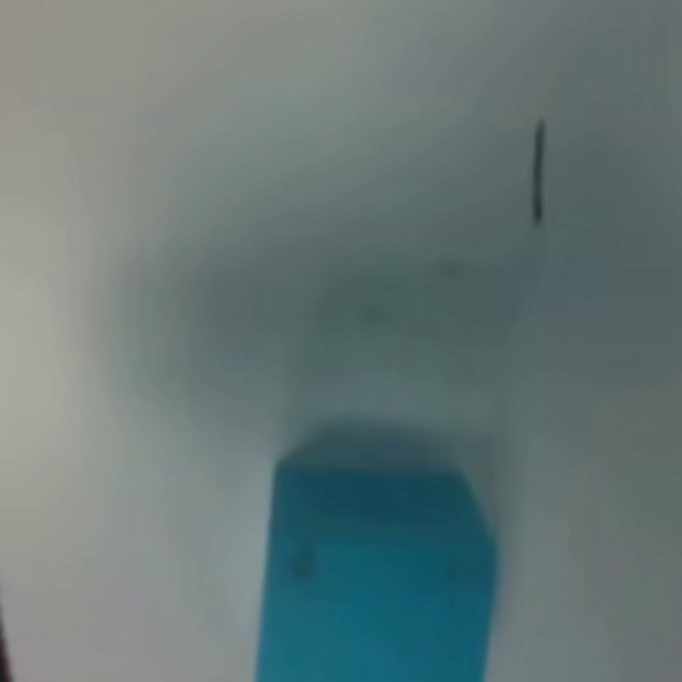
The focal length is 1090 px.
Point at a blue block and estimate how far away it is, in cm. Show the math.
Pixel: (378, 599)
Edges: (265, 604), (491, 620)
Size in pixels = sqrt((491 - 265)^2 + (620 - 604)^2) = 227 px
Real size ≈ 3.8 cm
Distance = focal length * real size / size in pixels = 1090 * 3.8 / 227 = 18.2 cm
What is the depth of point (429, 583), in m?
0.184
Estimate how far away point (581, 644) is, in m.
0.224
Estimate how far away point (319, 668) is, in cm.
18.5
